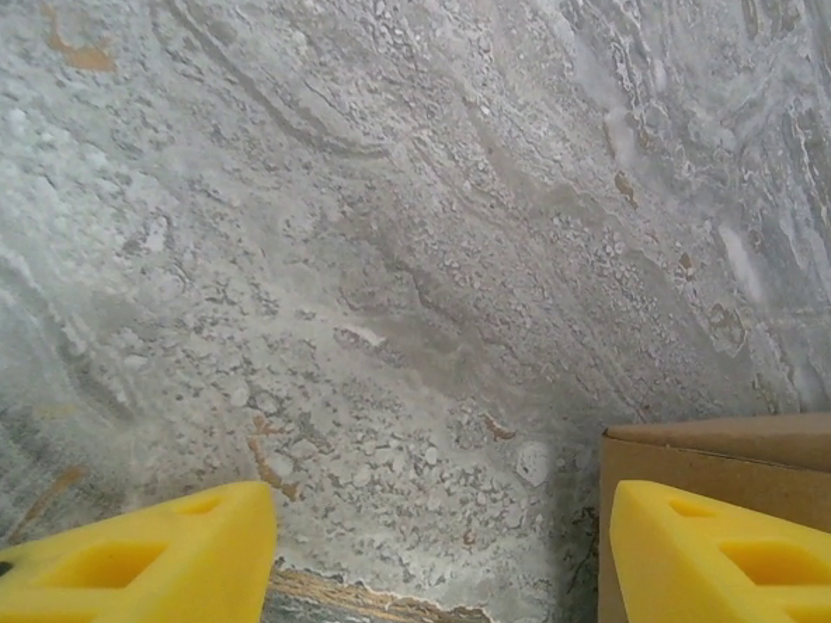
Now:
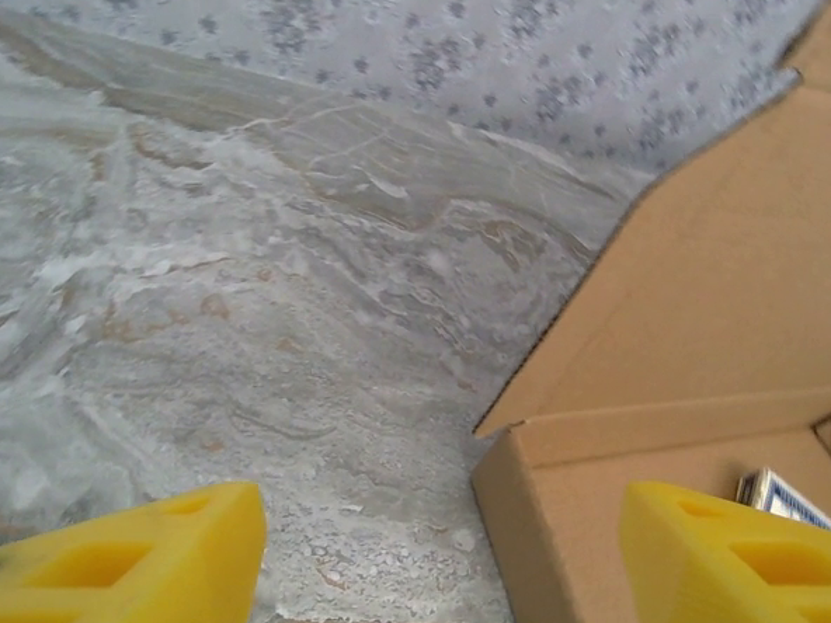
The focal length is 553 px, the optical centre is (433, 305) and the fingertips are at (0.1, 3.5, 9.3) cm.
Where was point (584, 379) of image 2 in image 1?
out of view
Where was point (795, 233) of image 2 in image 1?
out of view
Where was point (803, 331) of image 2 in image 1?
out of view
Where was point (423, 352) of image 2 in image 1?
[586, 94]
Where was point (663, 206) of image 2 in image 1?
out of view
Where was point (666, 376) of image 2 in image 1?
out of view
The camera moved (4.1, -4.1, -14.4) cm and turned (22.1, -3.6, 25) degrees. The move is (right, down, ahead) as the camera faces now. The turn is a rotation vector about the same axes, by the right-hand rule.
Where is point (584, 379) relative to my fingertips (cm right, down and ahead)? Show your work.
In image 1: out of view, so can't triangulate
Estimated depth ≈ 21.8 cm
Right of the camera = (x - centre x) * depth / focal length = (584 - 433) * 21.8 / 553 = 6.0 cm
Down from the camera = (y - centre y) * depth / focal length = (379 - 305) * 21.8 / 553 = 2.9 cm
From the fingertips = (right, down, depth) - fingertips = (6.0, 2.9, 21.8) - (0.1, 3.5, 9.3) = (5.9, -0.6, 12.5) cm
Would the fingertips close on that exact spot? no
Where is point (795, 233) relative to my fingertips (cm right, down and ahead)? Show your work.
In image 1: out of view, so can't triangulate
Estimated depth ≈ 17.8 cm
Right of the camera = (x - centre x) * depth / focal length = (795 - 433) * 17.8 / 553 = 11.7 cm
Down from the camera = (y - centre y) * depth / focal length = (233 - 305) * 17.8 / 553 = -2.3 cm
From the fingertips = (right, down, depth) - fingertips = (11.7, -2.3, 17.8) - (0.1, 3.5, 9.3) = (11.6, -5.8, 8.5) cm
Would the fingertips close on that exact spot? no
